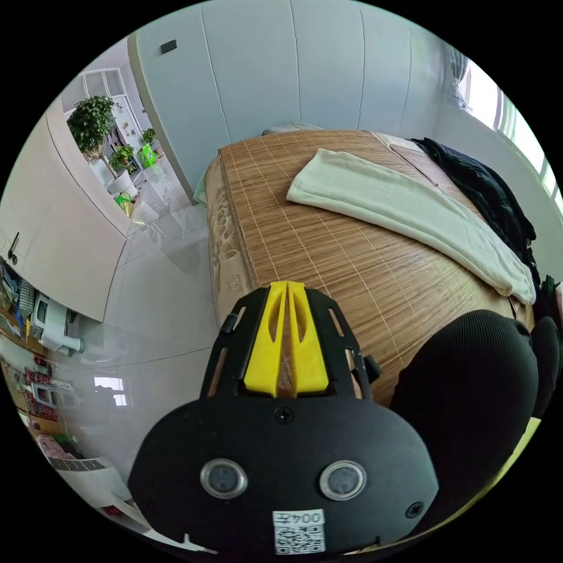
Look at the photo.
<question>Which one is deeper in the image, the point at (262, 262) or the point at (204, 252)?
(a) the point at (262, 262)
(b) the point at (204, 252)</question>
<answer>b</answer>
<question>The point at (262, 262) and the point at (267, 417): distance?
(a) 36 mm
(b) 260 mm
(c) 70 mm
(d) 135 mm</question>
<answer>b</answer>
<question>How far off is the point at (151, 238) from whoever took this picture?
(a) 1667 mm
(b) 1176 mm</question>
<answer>b</answer>
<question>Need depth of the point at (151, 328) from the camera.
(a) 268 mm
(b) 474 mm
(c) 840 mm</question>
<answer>c</answer>
